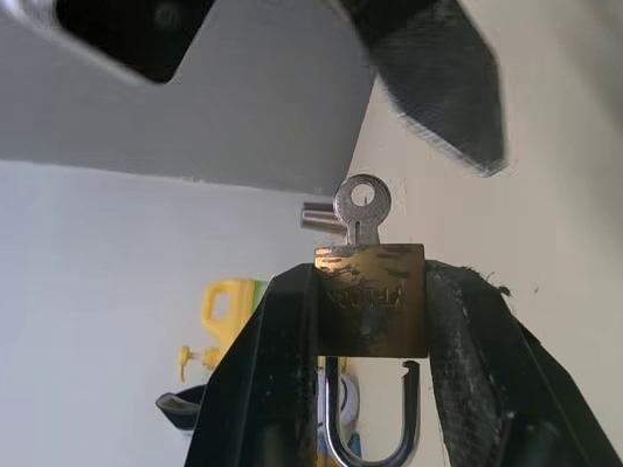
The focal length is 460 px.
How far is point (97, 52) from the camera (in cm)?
12.5
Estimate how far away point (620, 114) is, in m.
0.19
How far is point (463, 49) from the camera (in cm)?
10.9
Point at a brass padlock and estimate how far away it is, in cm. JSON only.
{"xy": [369, 300], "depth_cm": 9.4}
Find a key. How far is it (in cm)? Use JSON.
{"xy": [358, 214], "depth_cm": 10.7}
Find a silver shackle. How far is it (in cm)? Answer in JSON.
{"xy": [410, 412], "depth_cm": 10.4}
